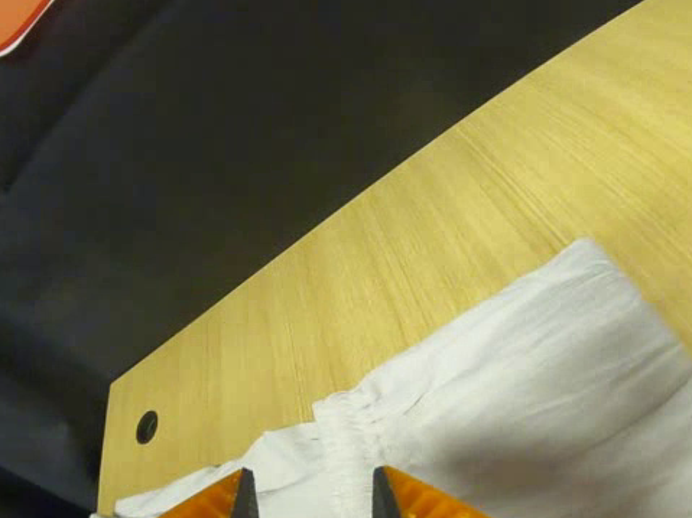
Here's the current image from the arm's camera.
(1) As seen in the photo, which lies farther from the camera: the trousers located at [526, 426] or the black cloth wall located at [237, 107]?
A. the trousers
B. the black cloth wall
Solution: B. the black cloth wall
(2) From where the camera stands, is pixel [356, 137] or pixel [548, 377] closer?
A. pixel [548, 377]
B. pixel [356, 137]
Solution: A. pixel [548, 377]
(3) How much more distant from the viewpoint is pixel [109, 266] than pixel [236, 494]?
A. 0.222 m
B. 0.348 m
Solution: B. 0.348 m
